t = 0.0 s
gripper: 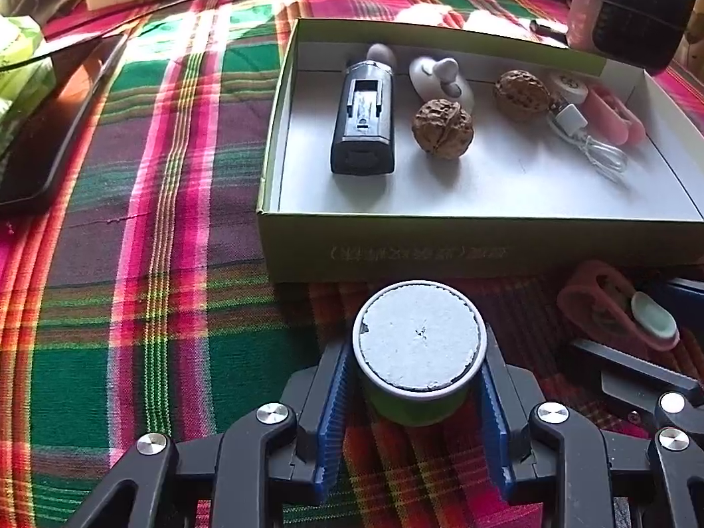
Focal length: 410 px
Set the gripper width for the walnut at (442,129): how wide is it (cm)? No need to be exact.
Best guess: 3 cm.
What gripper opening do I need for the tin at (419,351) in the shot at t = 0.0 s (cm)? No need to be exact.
Probably around 3 cm.
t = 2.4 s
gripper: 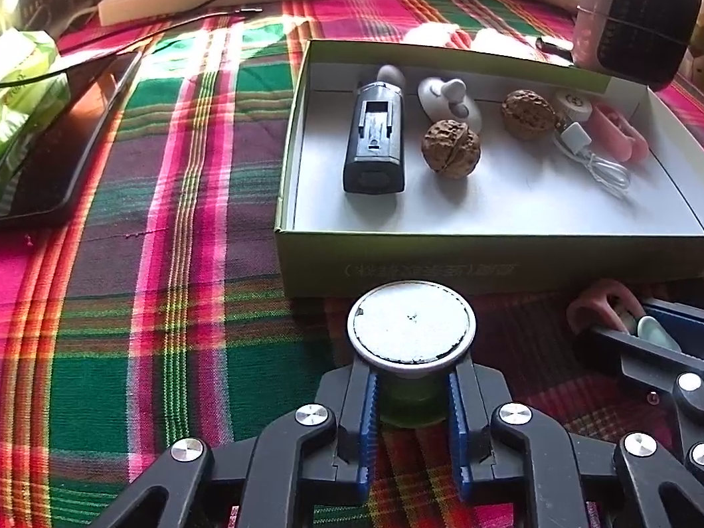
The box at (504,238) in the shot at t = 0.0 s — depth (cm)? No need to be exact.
Roughly 13 cm.
